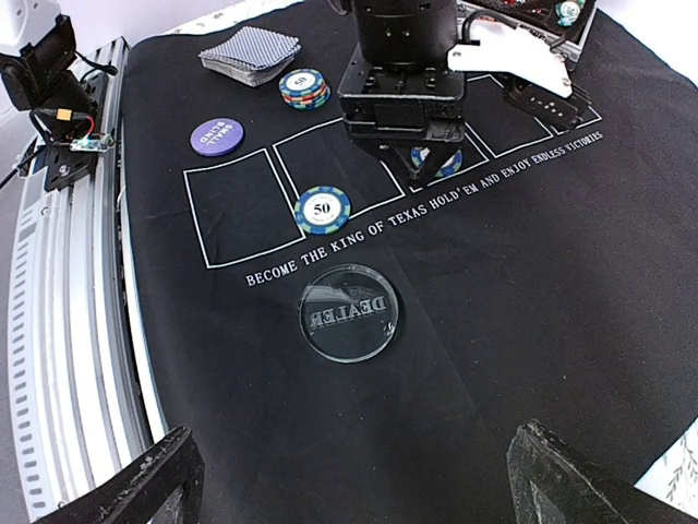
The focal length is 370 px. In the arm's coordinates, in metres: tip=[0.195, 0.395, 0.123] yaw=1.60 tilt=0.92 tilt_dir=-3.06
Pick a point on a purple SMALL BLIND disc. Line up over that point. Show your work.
Purple SMALL BLIND disc: at (216, 137)
Spot straight below the gripper: (369, 446)
Offset right in the picture: about -0.121 m
Offset up in the picture: about 0.238 m
Picture right, in the arm's axes = (cos(yaw), sin(yaw)) = (cos(1.60), sin(1.60)) = (-0.029, 1.000)
Picture up, in the arm's axes = (-sin(yaw), cos(yaw)) = (-1.000, -0.029)
Move = offset right * picture right + offset up * picture up = -0.121 * (-0.029, 1.000) + 0.238 * (-1.000, -0.029) = (-0.234, -0.128) m
New position = tip + move = (0.195, 0.395) + (-0.234, -0.128) = (-0.039, 0.267) m
Distance to move = sqrt((-0.234)^2 + (-0.128)^2) = 0.267 m
Lined up already (within 0.02 m)? 0.267 >= 0.02, so no
